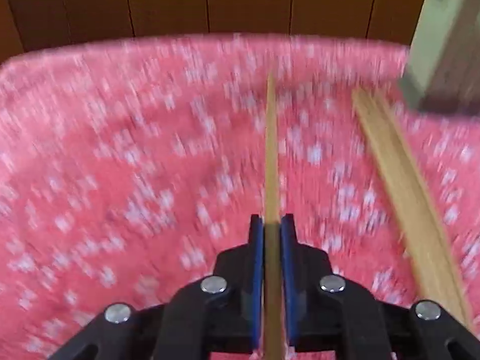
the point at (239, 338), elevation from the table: 8.8 centimeters
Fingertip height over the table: 4.0 centimeters
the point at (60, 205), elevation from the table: 0.0 centimeters
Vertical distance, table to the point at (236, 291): 8.1 centimeters
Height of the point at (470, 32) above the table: 8.6 centimeters
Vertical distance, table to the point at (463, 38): 8.0 centimeters
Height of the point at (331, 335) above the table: 8.7 centimeters
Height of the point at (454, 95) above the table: 2.2 centimeters
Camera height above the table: 15.9 centimeters
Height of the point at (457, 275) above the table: 0.0 centimeters
